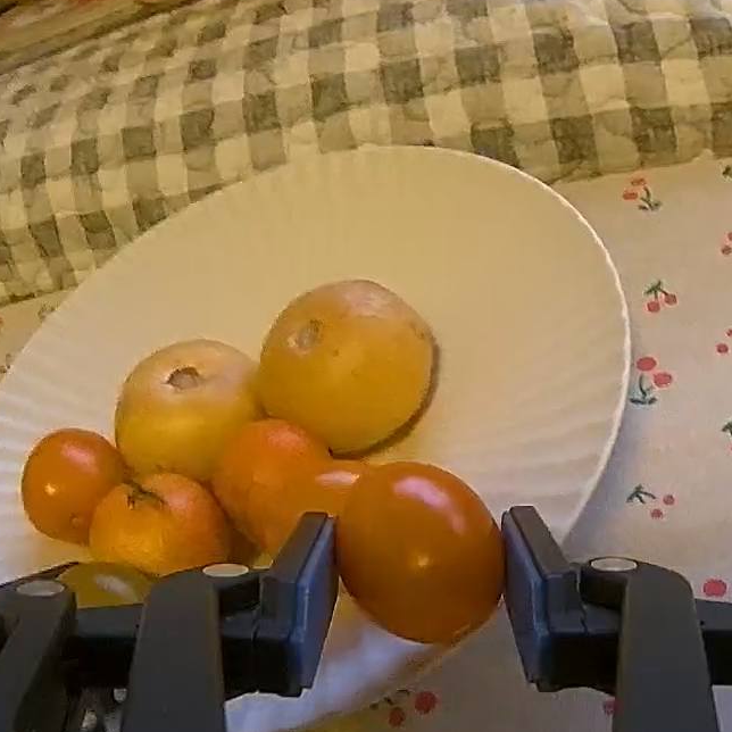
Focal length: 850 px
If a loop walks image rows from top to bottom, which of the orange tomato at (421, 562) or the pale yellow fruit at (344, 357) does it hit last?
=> The orange tomato
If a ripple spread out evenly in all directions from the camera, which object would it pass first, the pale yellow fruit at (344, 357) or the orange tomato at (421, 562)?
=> The orange tomato
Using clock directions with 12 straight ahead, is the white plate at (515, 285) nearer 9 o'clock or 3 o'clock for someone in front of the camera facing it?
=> 9 o'clock
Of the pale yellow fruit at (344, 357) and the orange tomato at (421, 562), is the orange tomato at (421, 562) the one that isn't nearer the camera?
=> No
